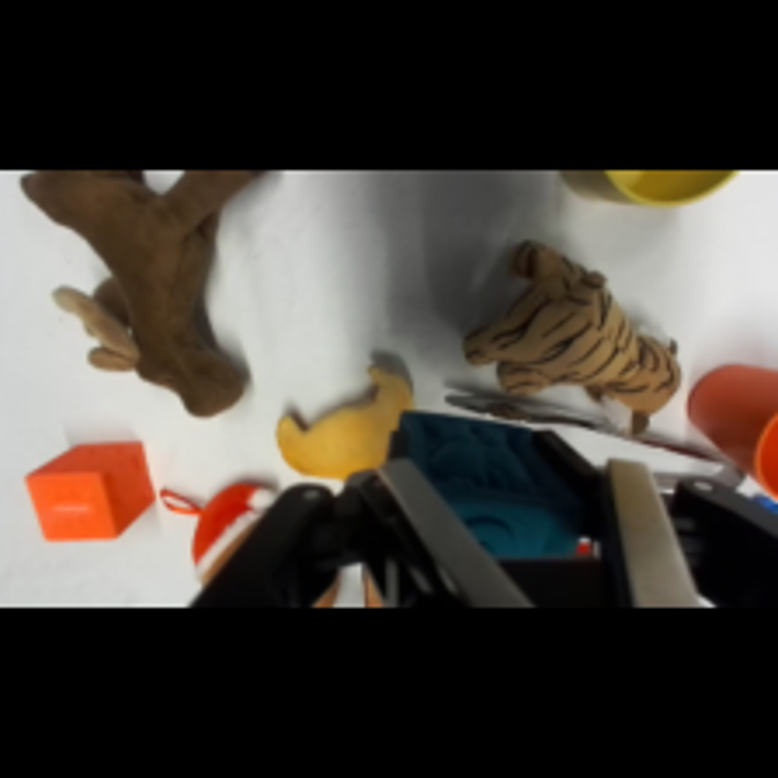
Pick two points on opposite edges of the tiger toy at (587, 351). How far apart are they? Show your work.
Actual span ≈ 11.8 cm
Endpoints: (509, 309), (671, 396)
Span in pixels = √((671 - 509)² + (396 - 309)²) = 184 px
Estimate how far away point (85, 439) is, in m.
0.34
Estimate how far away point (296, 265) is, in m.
0.30
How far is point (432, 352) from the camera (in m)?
0.32
